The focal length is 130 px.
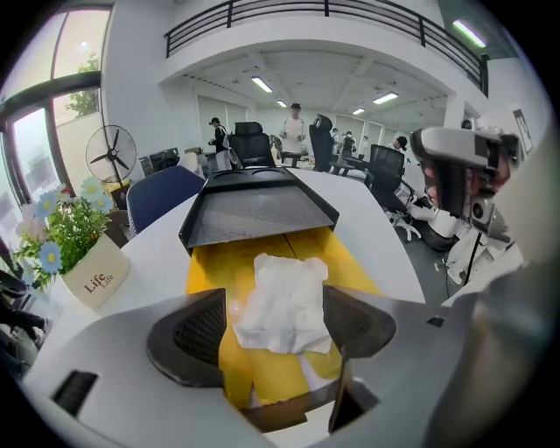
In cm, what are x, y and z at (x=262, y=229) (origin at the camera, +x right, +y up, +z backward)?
(-1.8, -0.8, -16.7)

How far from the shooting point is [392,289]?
15.5 centimetres

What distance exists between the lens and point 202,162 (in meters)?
3.00

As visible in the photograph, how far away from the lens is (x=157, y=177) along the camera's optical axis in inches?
15.62

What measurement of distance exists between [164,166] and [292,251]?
267.1 centimetres

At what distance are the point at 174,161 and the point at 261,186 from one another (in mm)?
2669

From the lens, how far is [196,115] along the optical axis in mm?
2607

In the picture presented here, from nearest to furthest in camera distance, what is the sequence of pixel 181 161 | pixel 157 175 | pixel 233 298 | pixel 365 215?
pixel 233 298 < pixel 365 215 < pixel 157 175 < pixel 181 161

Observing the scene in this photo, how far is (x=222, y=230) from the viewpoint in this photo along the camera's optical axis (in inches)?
6.48

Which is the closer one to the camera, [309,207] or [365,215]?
[309,207]

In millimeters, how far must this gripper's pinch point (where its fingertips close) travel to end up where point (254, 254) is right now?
105

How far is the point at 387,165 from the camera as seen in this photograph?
125.3 cm

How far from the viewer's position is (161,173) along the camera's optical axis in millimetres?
414

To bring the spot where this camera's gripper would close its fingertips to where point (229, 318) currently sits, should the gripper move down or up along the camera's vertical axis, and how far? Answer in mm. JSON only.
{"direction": "down", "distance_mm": 57}

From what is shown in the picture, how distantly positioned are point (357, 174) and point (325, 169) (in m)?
0.62

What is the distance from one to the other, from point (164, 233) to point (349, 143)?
4.17 metres

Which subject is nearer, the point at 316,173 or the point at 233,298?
the point at 233,298

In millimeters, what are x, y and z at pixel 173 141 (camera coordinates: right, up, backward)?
(-2399, 1917, -2303)

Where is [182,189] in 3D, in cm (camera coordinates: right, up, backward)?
(-40.6, 14.7, -48.8)

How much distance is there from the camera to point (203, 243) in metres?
0.14

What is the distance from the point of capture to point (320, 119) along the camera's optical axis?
3.455ft

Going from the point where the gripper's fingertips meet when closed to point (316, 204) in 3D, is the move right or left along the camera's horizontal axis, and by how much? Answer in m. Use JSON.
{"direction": "right", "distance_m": 0.057}

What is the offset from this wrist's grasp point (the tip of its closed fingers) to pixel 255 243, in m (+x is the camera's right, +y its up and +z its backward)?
(-0.044, 0.019, -0.110)

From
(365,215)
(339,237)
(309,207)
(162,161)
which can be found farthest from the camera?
(162,161)

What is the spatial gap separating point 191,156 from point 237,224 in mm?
1485

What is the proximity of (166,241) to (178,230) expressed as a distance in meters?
0.04

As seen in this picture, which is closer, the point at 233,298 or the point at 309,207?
the point at 233,298
